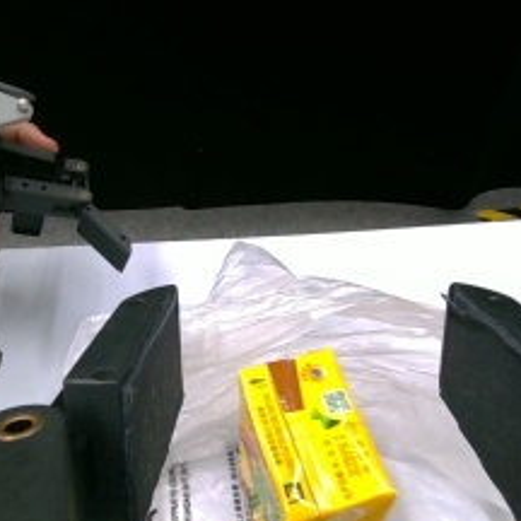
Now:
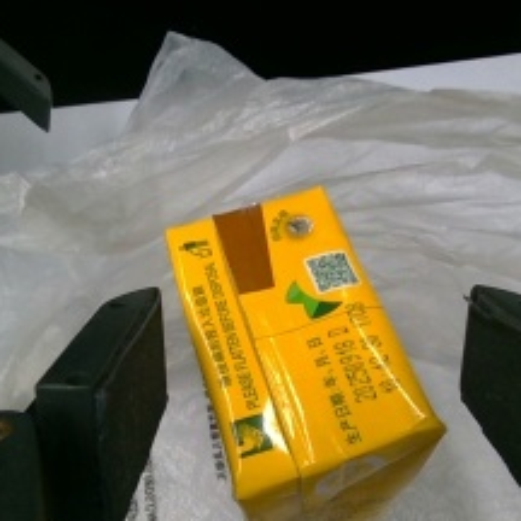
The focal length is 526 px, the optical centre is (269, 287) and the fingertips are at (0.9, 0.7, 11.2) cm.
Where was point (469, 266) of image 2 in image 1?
[418, 396]
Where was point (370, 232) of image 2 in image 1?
[356, 370]
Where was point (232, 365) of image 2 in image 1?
[282, 453]
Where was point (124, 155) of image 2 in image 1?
[206, 317]
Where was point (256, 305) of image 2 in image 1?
[294, 419]
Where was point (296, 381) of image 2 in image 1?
[317, 464]
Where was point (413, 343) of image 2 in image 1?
[384, 445]
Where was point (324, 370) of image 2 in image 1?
[332, 458]
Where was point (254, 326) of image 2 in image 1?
[293, 432]
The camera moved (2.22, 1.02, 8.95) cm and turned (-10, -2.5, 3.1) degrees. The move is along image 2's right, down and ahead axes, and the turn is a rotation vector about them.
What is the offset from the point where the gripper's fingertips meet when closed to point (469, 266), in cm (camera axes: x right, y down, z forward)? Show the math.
Match in image 1: (418, 396)
Lens distortion: small
Corrected for the turn = (418, 396) rotated by (10, 2.5, -3.1) degrees = (443, 295)
Parallax in y = 295 − 266 = 29 px
Pixels from centre = 295 − 287 = 8 px
Depth = (focal length × move down − pixels from centre × move ahead) ÷ parallax = (526 × 1.02 − 8 × 8.95) ÷ 29 = (536.52 − 71.6) ÷ 29 = 464.92 ÷ 29 = 16.0 cm
Right of the camera = (x − centre x) × depth ÷ focal length = (469 − 269) × 16.0 ÷ 526 = 6.1 cm
Down from the camera = (y − centre y) × depth ÷ focal length = (266 − 287) × 16.0 ÷ 526 = -0.6 cm
From the fingertips = (right, down, depth) − fingertips = (6.1, -0.6, 16.0) − (0.9, 0.7, 11.2) = (5.2, -1.3, 4.8) cm
Would closing now pinch that exact spot? no
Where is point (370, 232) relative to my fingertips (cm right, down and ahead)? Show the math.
Match in image 1: (356, 370)
Lens distortion: small
Corrected for the turn = (356, 370) rotated by (10, 2.5, -3.1) degrees = (381, 272)
Parallax in y = 272 − 232 = 40 px
Pixels from centre = 272 − 287 = -15 px
Depth = (focal length × move down − pixels from centre × move ahead) ÷ parallax = (526 × 1.02 − (-15) × 8.95) ÷ 40 = (536.52 − (-134.25)) ÷ 40 = 670.77 ÷ 40 = 16.8 cm
Right of the camera = (x − centre x) × depth ÷ focal length = (370 − 269) × 16.8 ÷ 526 = 3.2 cm
Down from the camera = (y − centre y) × depth ÷ focal length = (232 − 287) × 16.8 ÷ 526 = -1.8 cm
From the fingertips = (right, down, depth) − fingertips = (3.2, -1.8, 16.8) − (0.9, 0.7, 11.2) = (2.3, -2.5, 5.6) cm
Would closing now pinch that exact spot? no
